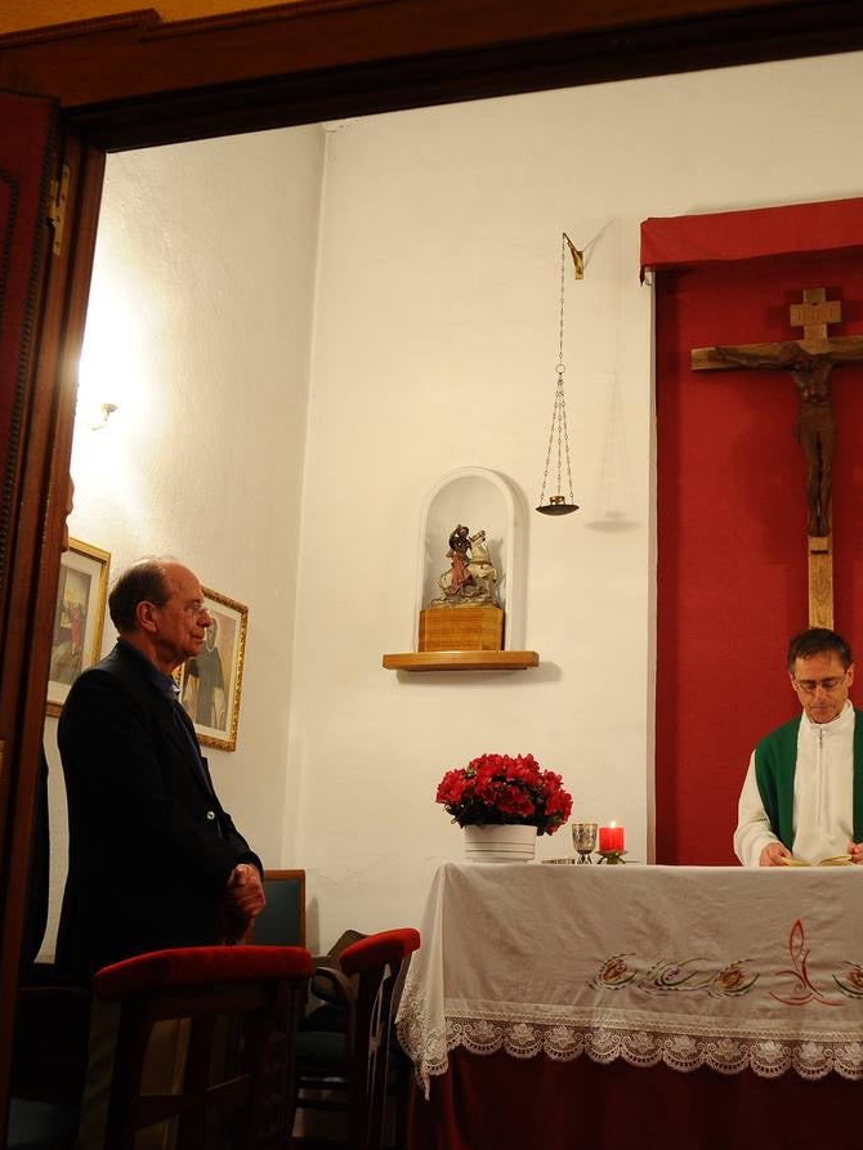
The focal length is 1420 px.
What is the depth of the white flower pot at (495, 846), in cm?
447.7
